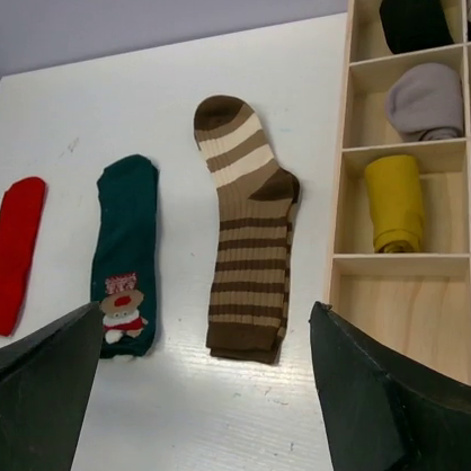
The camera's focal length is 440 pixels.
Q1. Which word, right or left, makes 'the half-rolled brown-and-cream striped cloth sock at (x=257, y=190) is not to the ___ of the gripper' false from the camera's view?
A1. right

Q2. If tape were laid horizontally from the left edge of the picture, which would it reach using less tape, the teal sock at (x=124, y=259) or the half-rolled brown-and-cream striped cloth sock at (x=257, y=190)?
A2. the teal sock

